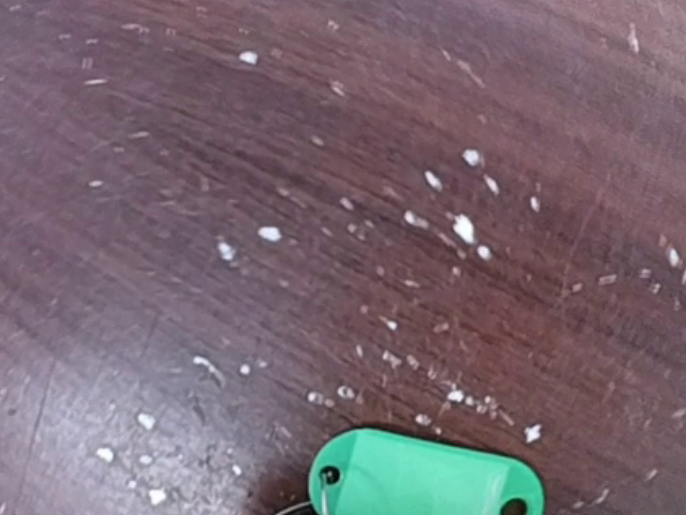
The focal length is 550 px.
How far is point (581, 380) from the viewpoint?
10.7 cm

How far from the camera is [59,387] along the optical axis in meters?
0.111

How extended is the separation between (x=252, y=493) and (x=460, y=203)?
0.242 feet

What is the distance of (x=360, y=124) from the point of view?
0.381 feet

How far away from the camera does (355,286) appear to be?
0.112 metres

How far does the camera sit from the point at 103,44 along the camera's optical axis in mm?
122

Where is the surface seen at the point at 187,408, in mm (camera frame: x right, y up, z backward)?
(-32, -32, -109)

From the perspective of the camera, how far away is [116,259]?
114 mm

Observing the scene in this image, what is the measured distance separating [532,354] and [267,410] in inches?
2.18

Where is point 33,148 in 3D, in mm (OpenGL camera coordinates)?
(-76, 27, -119)

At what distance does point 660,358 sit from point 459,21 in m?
0.088

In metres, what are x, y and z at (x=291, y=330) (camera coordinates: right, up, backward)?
(-0.010, -0.015, -0.111)

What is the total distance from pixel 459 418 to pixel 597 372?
0.103ft

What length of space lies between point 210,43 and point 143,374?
7.7cm

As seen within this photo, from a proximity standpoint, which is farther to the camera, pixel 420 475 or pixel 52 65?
pixel 52 65

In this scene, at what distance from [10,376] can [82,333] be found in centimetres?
2.3

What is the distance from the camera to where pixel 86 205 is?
4.59 inches

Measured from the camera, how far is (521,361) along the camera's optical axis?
0.354ft

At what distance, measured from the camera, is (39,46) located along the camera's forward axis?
0.406 feet
